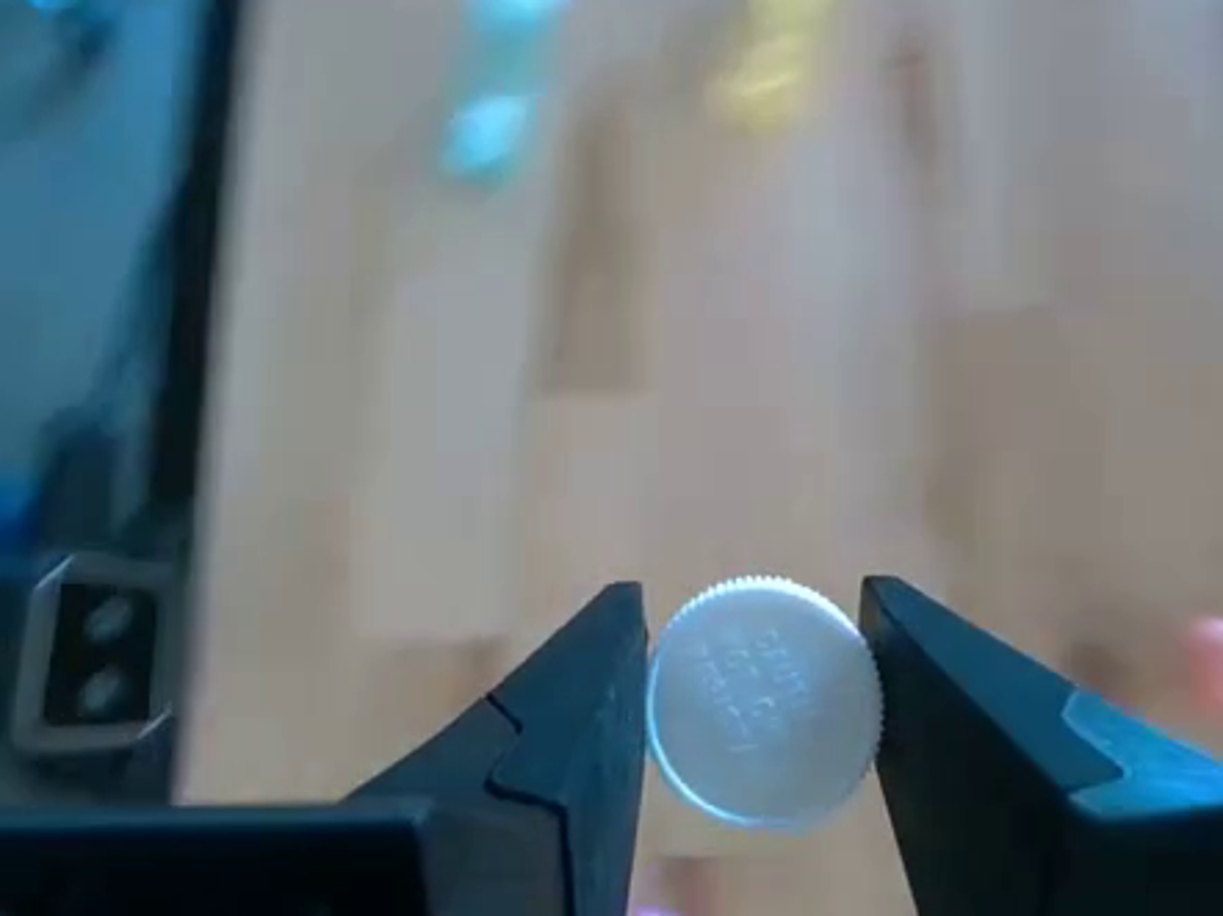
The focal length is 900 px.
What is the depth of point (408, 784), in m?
0.060
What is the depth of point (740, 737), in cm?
9.7
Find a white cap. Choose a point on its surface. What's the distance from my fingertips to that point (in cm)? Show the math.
Where the fingertips would meet: pixel (764, 618), depth ≈ 10.9 cm
White cap: pixel (759, 679), depth ≈ 9.8 cm
Forward = object depth - fingertip depth = 9.8 - 10.9 = -1.1 cm
Right of the fingertips ≈ -0.2 cm
Down from the fingertips ≈ 0.5 cm
Total distance = √(forward² + right² + down²) = √((-1.1)² + (-0.2)² + 0.5²) = 1.2 cm
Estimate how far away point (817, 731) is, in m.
0.096
